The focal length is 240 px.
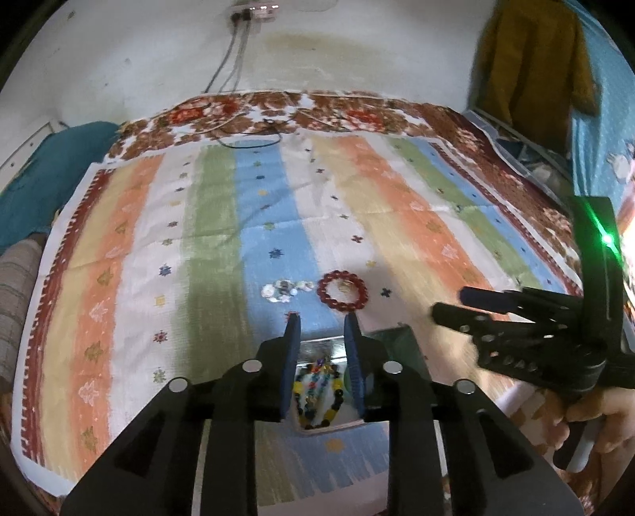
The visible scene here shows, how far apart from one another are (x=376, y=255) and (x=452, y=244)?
190 mm

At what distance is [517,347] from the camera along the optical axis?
92mm

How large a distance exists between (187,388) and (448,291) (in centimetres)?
40.1

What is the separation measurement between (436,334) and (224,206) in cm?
43.6

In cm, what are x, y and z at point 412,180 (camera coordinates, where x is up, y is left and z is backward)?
(22.2, -24.6, -60.3)

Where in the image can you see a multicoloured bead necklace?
[317,391]

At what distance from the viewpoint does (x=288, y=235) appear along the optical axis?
41.1cm

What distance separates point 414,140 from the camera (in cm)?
79.6

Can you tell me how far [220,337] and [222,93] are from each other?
0.922m

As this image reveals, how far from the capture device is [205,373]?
24.6cm

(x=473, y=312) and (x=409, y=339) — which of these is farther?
(x=409, y=339)

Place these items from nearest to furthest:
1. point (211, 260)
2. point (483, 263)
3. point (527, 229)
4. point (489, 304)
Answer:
point (489, 304)
point (211, 260)
point (483, 263)
point (527, 229)

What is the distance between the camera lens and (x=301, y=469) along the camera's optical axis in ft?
0.610

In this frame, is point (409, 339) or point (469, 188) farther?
point (469, 188)

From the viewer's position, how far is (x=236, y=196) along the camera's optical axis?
0.467 metres

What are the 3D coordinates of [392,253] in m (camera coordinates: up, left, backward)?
(0.015, -0.123, -0.412)

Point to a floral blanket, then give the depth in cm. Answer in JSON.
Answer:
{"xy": [278, 114], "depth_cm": 74.9}

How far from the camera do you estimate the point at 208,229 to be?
1.314 feet

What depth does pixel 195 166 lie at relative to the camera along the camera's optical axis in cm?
52.6
